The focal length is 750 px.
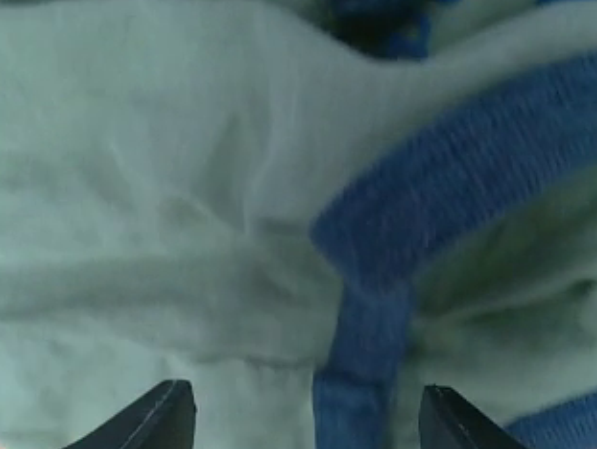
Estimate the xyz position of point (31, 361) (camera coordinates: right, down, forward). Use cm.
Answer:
(-6.7, 3.4, 18.6)

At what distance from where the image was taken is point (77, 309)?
0.180m

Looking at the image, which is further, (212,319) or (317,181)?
(212,319)

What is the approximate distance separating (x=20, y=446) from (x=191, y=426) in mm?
77

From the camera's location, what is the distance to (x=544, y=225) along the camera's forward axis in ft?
0.476

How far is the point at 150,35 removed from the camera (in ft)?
0.517

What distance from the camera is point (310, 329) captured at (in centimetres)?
16.5

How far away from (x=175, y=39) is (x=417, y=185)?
0.059 metres

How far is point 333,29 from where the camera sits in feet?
0.490

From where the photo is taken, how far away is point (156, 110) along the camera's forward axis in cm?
16.1

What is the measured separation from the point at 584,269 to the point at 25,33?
0.409 feet

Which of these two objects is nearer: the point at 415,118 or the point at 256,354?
the point at 415,118

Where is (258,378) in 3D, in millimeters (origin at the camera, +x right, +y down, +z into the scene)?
(-9, 35, 169)

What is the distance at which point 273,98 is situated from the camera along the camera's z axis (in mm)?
152

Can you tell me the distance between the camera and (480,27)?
141 mm

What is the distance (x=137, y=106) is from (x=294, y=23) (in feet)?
0.125

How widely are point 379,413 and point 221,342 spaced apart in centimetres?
4.1

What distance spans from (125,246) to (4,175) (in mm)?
33

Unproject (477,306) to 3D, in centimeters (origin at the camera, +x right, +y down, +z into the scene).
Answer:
(3.7, 1.7, 15.3)

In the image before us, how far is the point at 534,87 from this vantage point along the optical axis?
5.09 inches
